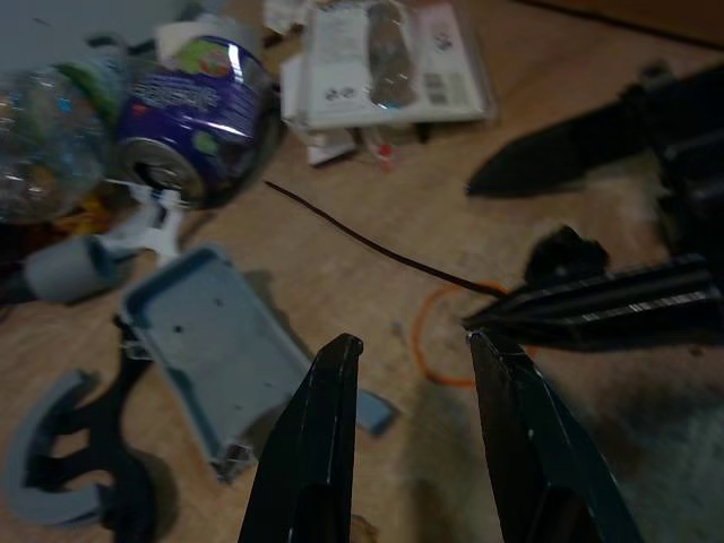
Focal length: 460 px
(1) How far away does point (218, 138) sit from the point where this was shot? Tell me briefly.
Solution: The estimated depth of point (218, 138) from the camera is 23.8 centimeters.
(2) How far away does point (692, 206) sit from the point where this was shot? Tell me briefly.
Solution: The estimated depth of point (692, 206) from the camera is 13.6 centimeters.
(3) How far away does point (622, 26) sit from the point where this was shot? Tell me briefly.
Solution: The estimated depth of point (622, 26) from the camera is 27.2 centimeters.
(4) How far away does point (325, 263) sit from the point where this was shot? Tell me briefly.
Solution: The estimated depth of point (325, 263) from the camera is 20.8 centimeters.
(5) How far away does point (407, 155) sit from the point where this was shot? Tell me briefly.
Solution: The estimated depth of point (407, 155) from the camera is 24.1 centimeters.
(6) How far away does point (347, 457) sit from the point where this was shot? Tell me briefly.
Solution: The estimated depth of point (347, 457) from the camera is 7.8 centimeters.
